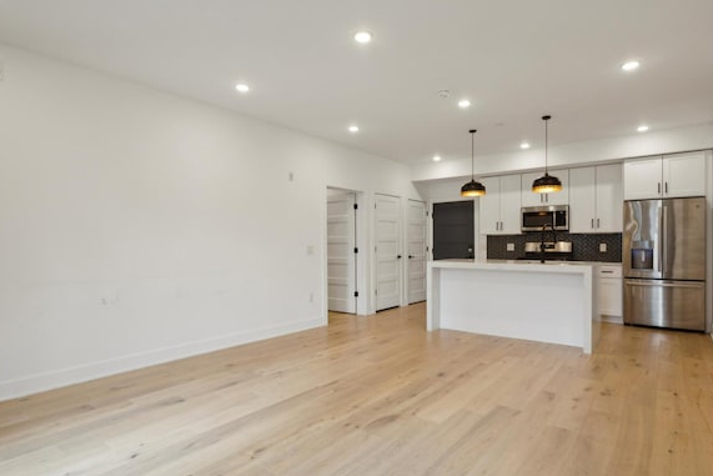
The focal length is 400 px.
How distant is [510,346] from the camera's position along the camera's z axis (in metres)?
4.53

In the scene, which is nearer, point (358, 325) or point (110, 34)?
point (110, 34)

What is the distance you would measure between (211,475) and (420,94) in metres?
3.76

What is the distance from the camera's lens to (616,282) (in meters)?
5.84

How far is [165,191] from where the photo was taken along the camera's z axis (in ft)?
13.6

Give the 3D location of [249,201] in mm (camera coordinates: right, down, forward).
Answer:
(-1320, -444, 4951)

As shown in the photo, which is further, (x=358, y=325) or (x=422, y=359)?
(x=358, y=325)

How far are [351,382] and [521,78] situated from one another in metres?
3.23

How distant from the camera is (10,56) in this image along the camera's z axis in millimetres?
3266

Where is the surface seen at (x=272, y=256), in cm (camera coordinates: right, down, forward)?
(-109, 25, 521)

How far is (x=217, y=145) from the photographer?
182 inches

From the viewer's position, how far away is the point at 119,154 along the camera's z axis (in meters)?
3.82

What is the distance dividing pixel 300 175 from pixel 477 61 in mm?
2918

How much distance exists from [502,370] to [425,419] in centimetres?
136

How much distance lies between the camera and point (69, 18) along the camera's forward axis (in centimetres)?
286

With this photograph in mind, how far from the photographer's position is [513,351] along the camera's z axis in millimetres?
4331

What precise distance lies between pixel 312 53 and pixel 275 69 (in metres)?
0.49

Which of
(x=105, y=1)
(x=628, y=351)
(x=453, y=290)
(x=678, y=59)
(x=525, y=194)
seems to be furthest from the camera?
(x=525, y=194)

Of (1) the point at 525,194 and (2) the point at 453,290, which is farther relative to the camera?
(1) the point at 525,194

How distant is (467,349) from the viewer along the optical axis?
4444mm

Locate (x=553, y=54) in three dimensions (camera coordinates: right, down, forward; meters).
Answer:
(1.64, -1.53, 3.28)

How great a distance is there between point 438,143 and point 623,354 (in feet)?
12.4

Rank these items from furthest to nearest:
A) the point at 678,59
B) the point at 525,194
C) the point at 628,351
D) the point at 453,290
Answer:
the point at 525,194
the point at 453,290
the point at 628,351
the point at 678,59
